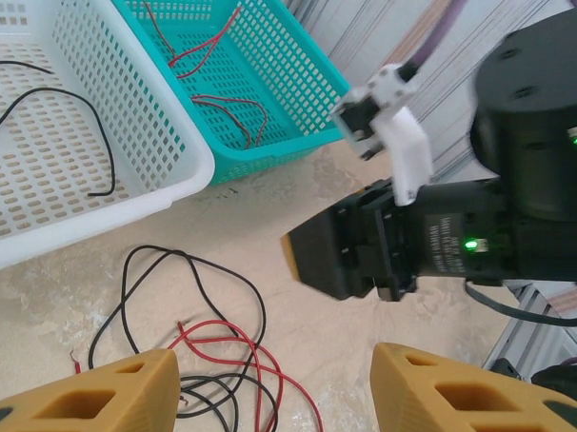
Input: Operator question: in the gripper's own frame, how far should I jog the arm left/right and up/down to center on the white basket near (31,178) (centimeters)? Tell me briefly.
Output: Go 23.1 centimetres left and 4.3 centimetres down.
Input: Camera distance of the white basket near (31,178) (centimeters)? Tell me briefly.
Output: Roughly 35.5 centimetres from the viewpoint.
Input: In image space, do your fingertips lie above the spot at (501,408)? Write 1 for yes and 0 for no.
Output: 1.
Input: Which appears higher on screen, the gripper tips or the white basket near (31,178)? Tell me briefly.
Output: In the photo, the white basket near (31,178) appears higher than the gripper tips.
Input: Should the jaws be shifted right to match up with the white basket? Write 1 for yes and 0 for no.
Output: 0
